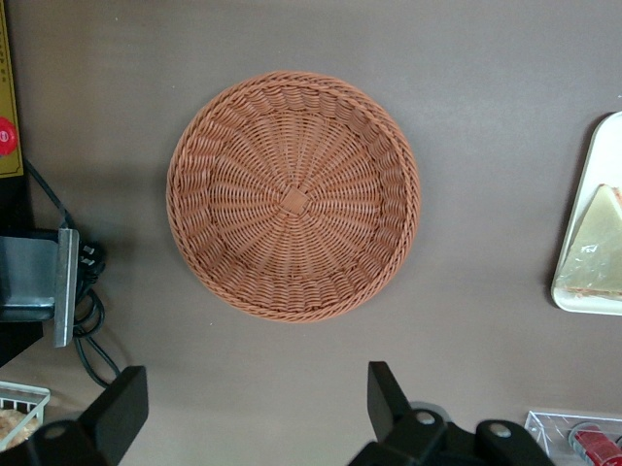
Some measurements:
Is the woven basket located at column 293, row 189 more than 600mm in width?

No

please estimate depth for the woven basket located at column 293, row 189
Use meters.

0.471m or so.

